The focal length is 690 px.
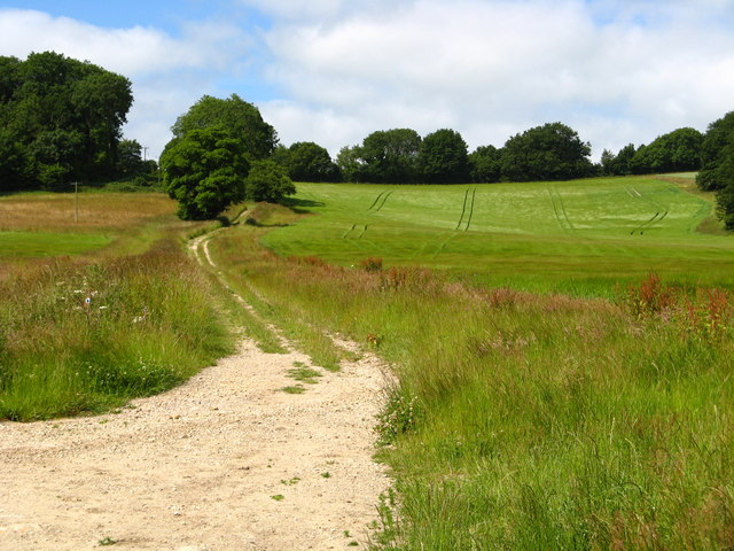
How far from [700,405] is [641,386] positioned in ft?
2.84

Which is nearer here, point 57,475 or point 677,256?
point 57,475

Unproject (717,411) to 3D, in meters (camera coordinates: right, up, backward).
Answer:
(2.77, -1.08, -5.45)

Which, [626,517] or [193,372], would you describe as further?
[193,372]

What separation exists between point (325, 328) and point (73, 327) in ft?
24.9

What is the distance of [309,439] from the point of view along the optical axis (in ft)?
25.0

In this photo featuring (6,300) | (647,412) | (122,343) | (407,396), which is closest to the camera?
(647,412)

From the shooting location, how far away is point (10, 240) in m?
55.7

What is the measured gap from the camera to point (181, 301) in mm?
14953

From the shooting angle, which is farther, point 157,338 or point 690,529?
point 157,338

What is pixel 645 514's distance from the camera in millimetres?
3854

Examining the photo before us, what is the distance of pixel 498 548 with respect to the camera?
157 inches

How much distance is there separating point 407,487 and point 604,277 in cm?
2435

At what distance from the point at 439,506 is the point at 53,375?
630 cm

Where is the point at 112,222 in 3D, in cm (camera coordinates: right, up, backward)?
(-2810, 590, -7612)

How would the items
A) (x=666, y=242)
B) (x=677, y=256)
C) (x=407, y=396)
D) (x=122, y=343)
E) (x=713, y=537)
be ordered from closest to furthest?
(x=713, y=537), (x=407, y=396), (x=122, y=343), (x=677, y=256), (x=666, y=242)

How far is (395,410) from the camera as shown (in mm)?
7855

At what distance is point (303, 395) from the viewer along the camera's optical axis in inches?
395

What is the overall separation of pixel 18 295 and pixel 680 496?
12.7m

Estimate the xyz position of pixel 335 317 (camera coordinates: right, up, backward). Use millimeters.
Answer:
(-831, -1102, -18125)

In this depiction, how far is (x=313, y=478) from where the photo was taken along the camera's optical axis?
6199 mm

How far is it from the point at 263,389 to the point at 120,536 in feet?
18.5

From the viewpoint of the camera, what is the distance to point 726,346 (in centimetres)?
818
